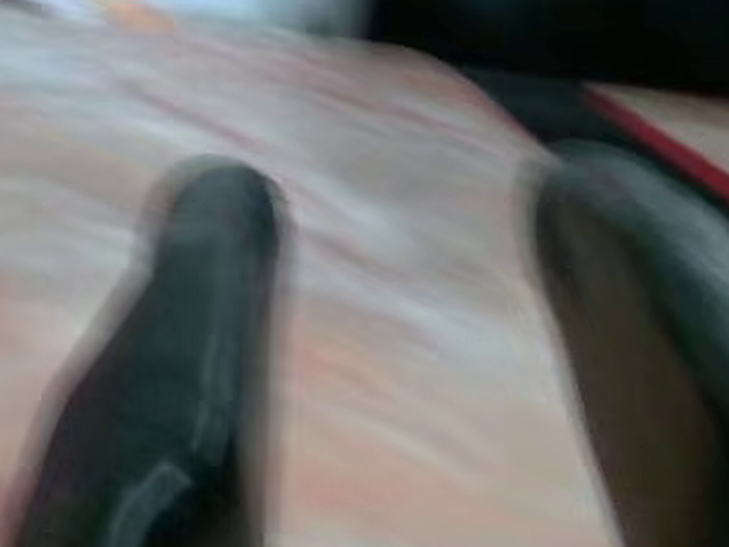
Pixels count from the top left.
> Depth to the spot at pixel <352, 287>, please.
365 mm
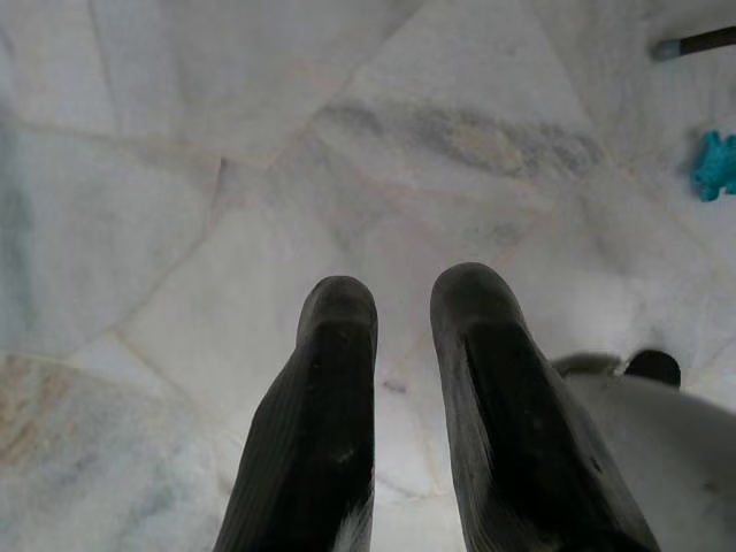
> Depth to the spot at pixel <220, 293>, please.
630 mm
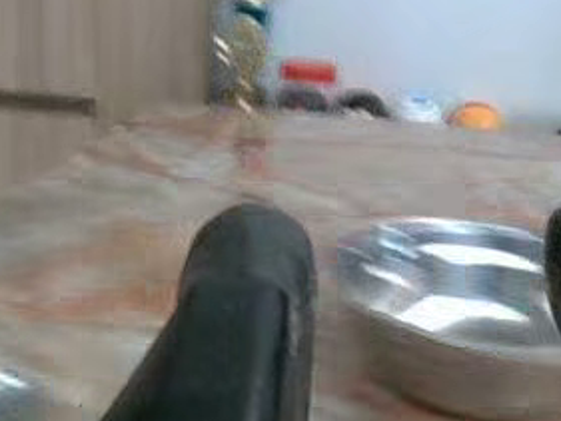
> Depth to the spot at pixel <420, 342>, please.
296 mm
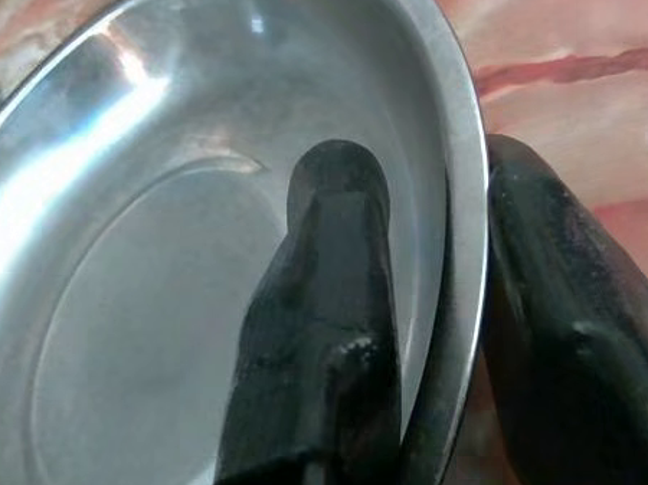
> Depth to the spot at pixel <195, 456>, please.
129 mm
